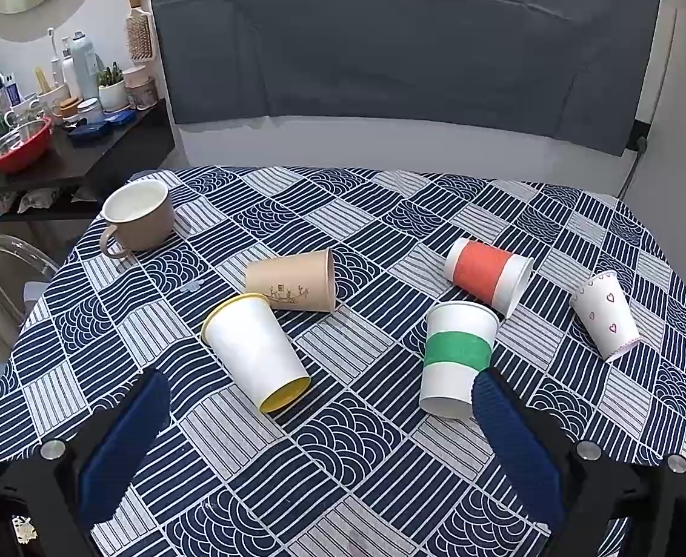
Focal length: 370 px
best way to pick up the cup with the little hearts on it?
Grip it lightly around the sides, since it looks like thin paper and could crush.
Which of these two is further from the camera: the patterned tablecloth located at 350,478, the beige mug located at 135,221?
the beige mug
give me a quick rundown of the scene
Several cups are spread over a table with a navy and white patterned cloth, most of them lying on their sides. Two dark gripper fingers with blue pads reach in from the bottom. A dark shelf with toiletries and a small plant sits in the back left corner.
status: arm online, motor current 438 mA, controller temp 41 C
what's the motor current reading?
The motor current is 438 mA.
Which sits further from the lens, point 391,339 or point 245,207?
point 245,207
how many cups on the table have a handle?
Just one
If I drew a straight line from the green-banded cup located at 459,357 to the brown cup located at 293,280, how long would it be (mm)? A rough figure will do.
173 mm
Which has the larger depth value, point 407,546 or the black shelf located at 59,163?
the black shelf located at 59,163
